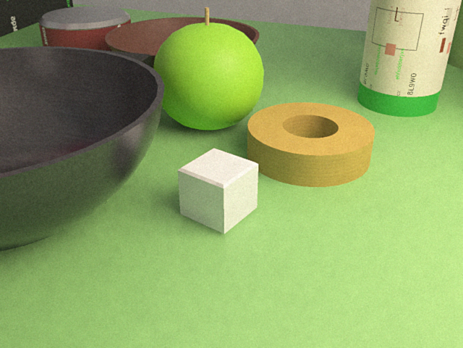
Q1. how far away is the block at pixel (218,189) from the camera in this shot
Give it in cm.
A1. 21 cm

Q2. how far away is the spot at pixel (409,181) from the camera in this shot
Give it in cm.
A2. 26 cm

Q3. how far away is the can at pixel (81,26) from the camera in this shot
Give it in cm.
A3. 42 cm

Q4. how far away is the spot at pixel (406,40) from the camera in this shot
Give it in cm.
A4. 31 cm

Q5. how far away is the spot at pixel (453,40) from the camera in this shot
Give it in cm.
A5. 43 cm

